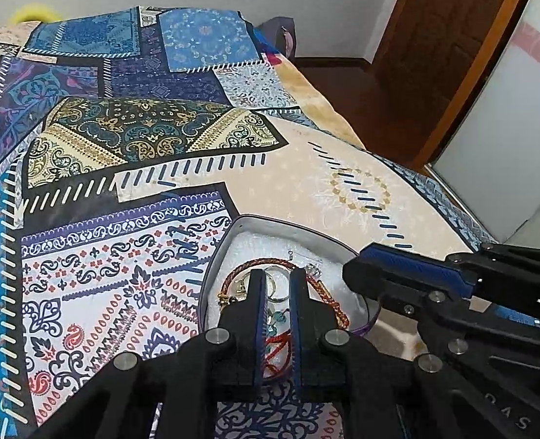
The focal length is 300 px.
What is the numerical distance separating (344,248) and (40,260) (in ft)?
0.67

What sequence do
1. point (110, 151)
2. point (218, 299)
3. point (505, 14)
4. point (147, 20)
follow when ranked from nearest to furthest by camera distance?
1. point (218, 299)
2. point (110, 151)
3. point (147, 20)
4. point (505, 14)

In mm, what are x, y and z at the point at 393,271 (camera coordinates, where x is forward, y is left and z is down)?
(122, -53, 23)

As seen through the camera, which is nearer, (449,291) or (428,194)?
(449,291)

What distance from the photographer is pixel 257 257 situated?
0.583 feet

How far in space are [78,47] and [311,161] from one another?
21.17 inches

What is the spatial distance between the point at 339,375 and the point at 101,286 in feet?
0.53

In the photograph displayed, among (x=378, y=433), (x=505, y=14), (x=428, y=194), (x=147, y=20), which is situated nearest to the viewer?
(x=378, y=433)

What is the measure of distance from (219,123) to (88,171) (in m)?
0.13

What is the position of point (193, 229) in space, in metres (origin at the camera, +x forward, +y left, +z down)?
(0.206, 0.054, 0.007)

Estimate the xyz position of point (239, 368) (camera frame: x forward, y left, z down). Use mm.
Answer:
(73, 8, 40)

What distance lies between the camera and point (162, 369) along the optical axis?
0.229 feet

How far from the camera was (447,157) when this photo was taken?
3.497ft

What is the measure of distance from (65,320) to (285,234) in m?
0.15

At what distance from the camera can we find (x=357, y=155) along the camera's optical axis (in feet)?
0.94

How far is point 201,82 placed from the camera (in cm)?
48.6

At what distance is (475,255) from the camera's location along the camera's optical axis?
0.13 m

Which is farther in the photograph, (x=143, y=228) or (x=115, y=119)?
(x=115, y=119)

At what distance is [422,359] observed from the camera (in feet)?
0.21

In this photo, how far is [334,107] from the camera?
1.52 m

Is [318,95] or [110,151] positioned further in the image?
[318,95]

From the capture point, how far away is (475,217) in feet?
3.37

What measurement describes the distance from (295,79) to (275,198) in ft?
1.36
